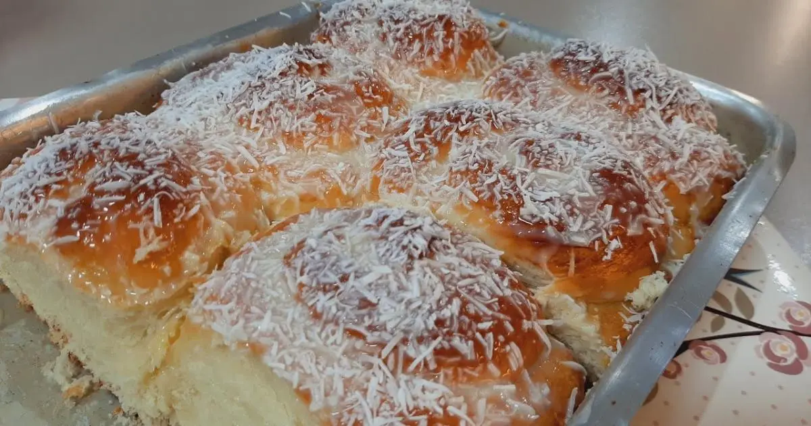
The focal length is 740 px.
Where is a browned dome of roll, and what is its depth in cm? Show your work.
Position in the image: (531, 193)
Edge pixels: (392, 132), (662, 254)
Size in the image = sqrt((662 - 392)^2 + (254 - 132)^2) = 296 px
Actual size ≈ 9.2 cm
Distance = focal length * actual size / size in the image = 740 * 9.2 / 296 = 23.0 cm
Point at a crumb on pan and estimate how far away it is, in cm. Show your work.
Position in the image: (69, 376)
Edge pixels: (53, 360), (88, 394)
Size in the image = sqrt((88 - 53)^2 + (394 - 360)^2) = 49 px
Actual size ≈ 1.6 cm
Distance = focal length * actual size / size in the image = 740 * 1.6 / 49 = 24.2 cm
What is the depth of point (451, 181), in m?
0.238
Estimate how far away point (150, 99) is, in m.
0.296
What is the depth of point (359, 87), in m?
0.275
